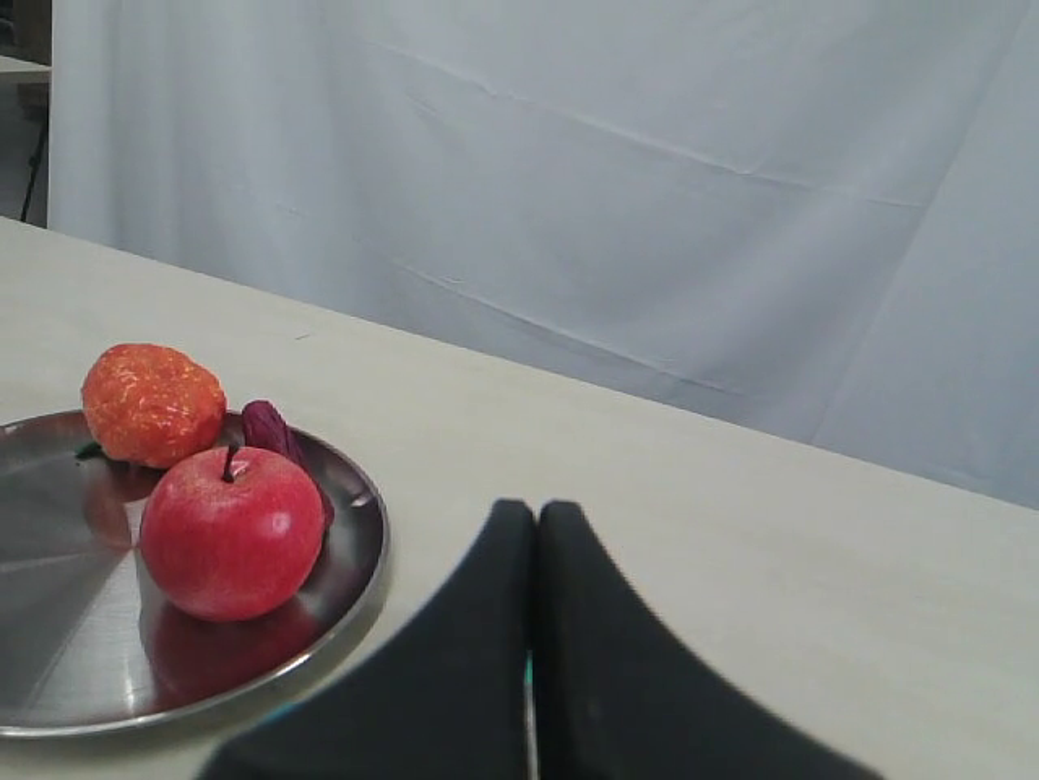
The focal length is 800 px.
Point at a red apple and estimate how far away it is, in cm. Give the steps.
Pixel: (232, 527)
Edges: (232, 449), (232, 619)
Apparent size = 619 − 449 = 170 px
Real size ≈ 8.0 cm
Distance = focal length × real size / apparent size = 800 × 8.0 / 170 = 37.6 cm
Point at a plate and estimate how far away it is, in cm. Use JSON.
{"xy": [99, 654], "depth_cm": 36.1}
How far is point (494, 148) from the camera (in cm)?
103.9
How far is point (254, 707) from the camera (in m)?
0.35
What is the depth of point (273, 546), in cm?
36.9
